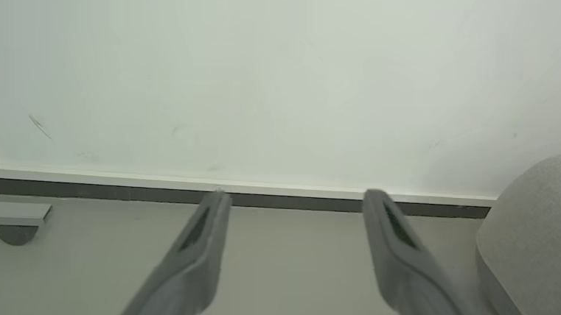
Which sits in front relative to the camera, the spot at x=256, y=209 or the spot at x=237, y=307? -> The spot at x=237, y=307 is the nearer one.
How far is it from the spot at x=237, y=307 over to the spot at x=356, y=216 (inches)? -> ~15.6 inches
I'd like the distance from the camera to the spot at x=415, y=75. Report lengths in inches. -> Depth: 28.8 inches.
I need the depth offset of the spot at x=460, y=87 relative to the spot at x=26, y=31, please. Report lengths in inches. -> 4.8 inches, approximately.
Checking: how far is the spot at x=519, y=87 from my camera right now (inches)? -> Estimated at 30.1 inches.
